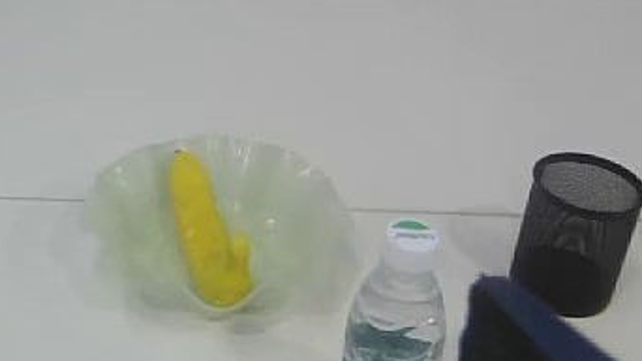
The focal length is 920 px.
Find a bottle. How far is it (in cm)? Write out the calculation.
Position in the image: (389, 348)
Endpoints: (344, 342), (441, 355)
Span in pixels = √((441 − 344)² + (355 − 342)²) = 98 px
True span ≈ 5.8 cm
Distance = focal length × true span ÷ span in pixels = 920 × 5.8 ÷ 98 = 54.4 cm
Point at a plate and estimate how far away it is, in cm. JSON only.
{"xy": [132, 228], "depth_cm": 78.1}
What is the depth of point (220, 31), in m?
1.16
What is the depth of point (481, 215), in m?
0.85
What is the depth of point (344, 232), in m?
0.75
